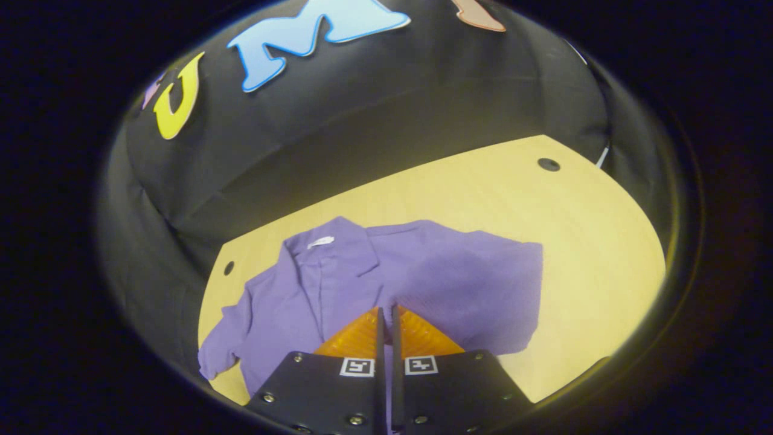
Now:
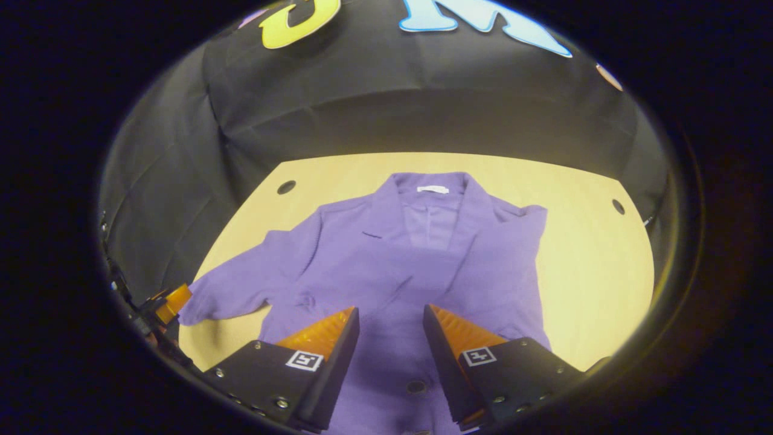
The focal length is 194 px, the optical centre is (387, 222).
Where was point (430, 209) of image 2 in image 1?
[321, 262]
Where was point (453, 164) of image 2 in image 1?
[343, 205]
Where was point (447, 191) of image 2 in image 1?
[332, 239]
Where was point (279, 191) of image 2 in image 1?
[225, 272]
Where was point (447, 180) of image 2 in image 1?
[330, 229]
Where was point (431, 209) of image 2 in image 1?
[322, 261]
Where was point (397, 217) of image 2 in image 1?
[294, 277]
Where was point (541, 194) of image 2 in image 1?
[436, 199]
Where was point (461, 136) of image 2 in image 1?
[341, 173]
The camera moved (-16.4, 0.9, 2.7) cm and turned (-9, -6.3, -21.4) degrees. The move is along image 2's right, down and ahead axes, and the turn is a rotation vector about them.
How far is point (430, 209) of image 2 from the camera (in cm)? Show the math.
In image 1: (321, 262)
Lens distortion: too large to triangulate
Depth by eye ≈ 31.4 cm
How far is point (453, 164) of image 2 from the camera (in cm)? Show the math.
In image 1: (343, 205)
Lens distortion: too large to triangulate
Depth by eye ≈ 39.6 cm
